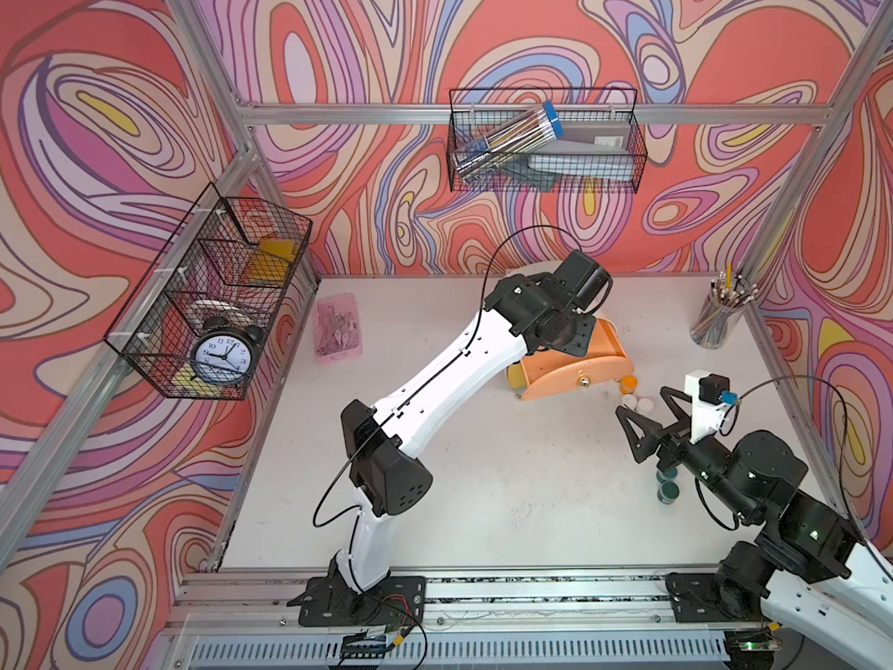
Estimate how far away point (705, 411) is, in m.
0.58
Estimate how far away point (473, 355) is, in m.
0.50
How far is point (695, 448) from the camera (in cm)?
60.4
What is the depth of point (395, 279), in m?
1.25
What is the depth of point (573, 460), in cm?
91.4
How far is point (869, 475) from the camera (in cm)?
84.6
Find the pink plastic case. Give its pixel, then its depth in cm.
(336, 330), 109.1 cm
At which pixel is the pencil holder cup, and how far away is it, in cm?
(729, 293), 96.9 cm
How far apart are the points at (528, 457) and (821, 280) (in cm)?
73.0
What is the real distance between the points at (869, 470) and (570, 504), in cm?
56.2
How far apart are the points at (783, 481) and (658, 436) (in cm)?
14.7
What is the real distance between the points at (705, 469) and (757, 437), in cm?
9.1
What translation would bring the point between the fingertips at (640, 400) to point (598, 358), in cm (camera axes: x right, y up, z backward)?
-5.2, 6.0, -6.2
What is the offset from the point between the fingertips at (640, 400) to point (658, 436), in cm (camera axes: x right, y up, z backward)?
-0.5, -2.8, 10.2
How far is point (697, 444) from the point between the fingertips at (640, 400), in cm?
11.2
